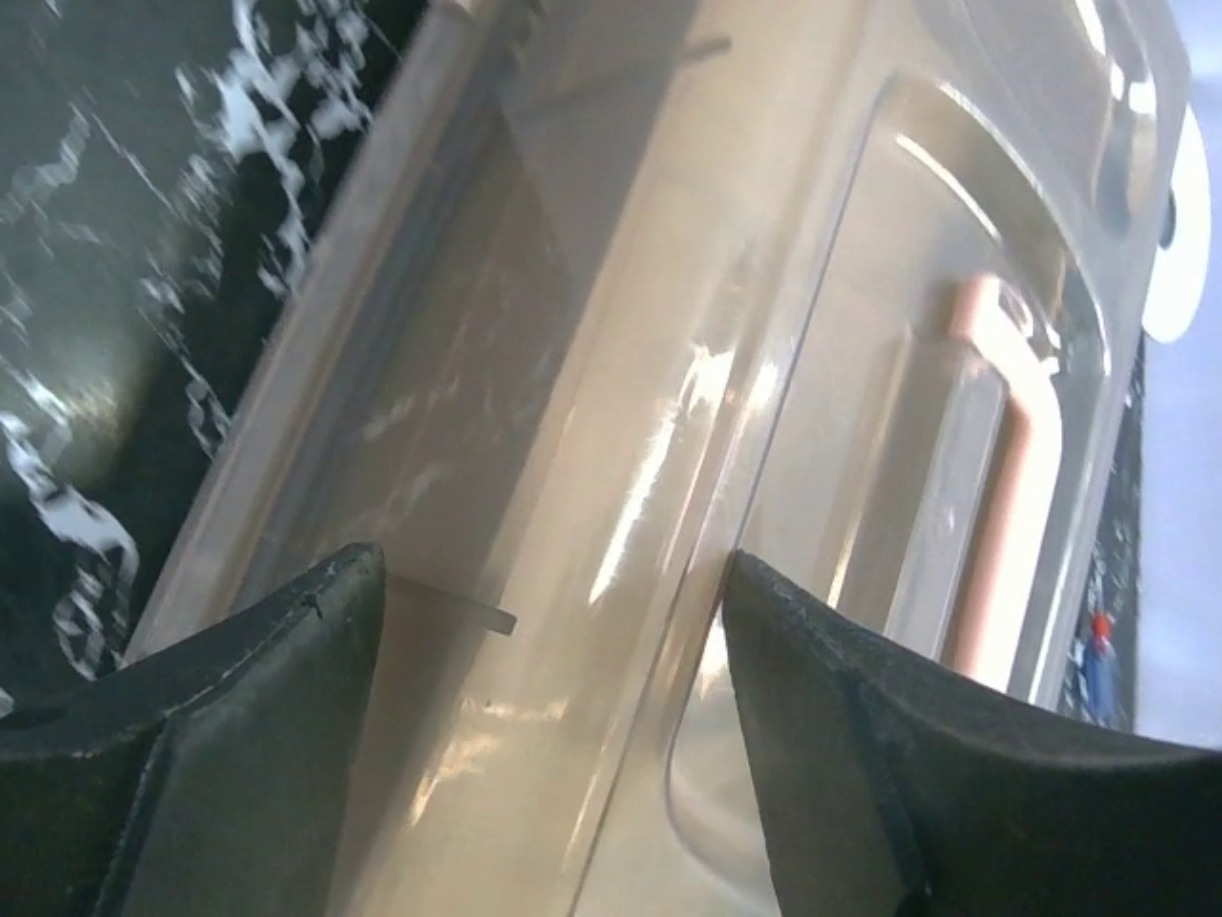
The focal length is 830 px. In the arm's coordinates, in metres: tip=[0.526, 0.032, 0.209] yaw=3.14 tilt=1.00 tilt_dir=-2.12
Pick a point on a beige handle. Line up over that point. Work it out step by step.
Beige handle: pixel (1007, 545)
Where the gripper would land: (548, 564)
Offset right in the picture ≈ 0.135 m
Offset up in the picture ≈ -0.008 m (as if seen from straight overhead; perspective puts the point's pixel above the landing spot)
Picture right, in the arm's axes = (cos(yaw), sin(yaw)) = (cos(3.14), sin(3.14)) = (-1.000, 0.002)
Picture up, in the arm's axes = (-sin(yaw), cos(yaw)) = (-0.002, -1.000)
Move = offset right * picture right + offset up * picture up = 0.135 * (-1.000, 0.002) + (-0.008) * (-0.002, -1.000) = (-0.135, 0.008) m
Goal = tip + move = (0.526, 0.032) + (-0.135, 0.008) = (0.391, 0.040) m
Length of the move = sqrt((-0.135)^2 + 0.008^2) = 0.135 m
Lined up before moving (within 0.02 m)? 0.135 >= 0.02, so no
